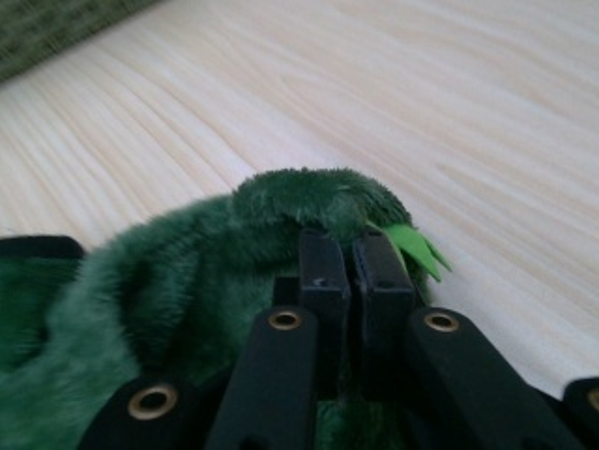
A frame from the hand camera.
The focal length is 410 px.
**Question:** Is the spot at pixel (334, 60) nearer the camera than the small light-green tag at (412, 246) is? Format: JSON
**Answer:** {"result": false}

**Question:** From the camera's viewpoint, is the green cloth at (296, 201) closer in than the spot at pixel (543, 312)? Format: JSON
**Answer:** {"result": true}

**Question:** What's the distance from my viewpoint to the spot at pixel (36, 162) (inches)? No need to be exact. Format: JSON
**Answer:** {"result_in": 8}

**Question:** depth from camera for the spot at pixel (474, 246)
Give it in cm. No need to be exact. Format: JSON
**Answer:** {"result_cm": 16}

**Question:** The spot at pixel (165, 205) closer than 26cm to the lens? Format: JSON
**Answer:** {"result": true}

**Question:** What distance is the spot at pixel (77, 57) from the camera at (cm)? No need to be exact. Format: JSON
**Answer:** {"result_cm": 26}

